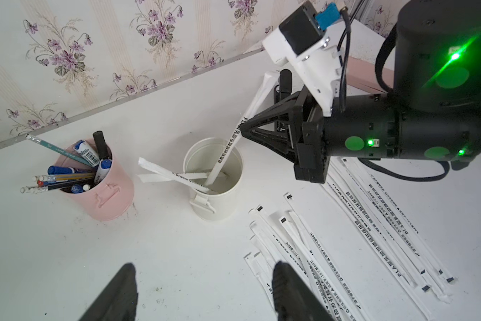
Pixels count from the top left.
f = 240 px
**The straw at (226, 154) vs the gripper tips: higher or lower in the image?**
higher

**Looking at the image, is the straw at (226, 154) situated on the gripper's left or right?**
right

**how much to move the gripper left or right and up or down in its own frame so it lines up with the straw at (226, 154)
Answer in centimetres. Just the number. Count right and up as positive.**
[2.4, -9.6]

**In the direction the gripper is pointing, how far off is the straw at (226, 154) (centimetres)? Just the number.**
25.3

